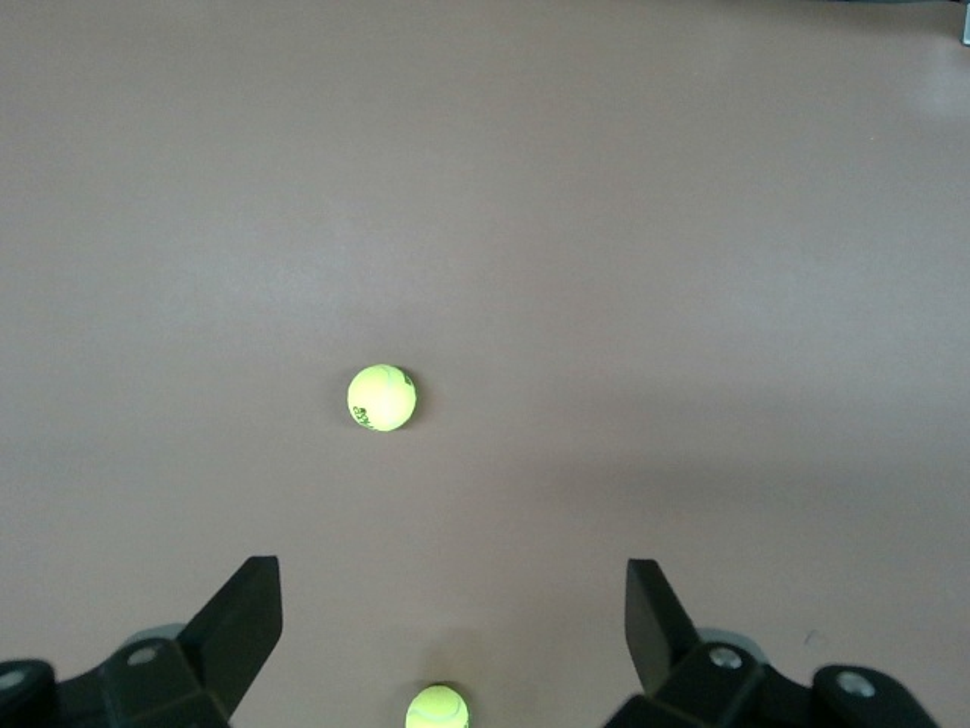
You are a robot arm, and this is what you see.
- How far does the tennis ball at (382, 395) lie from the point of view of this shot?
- 0.577 meters
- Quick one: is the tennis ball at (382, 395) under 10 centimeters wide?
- yep
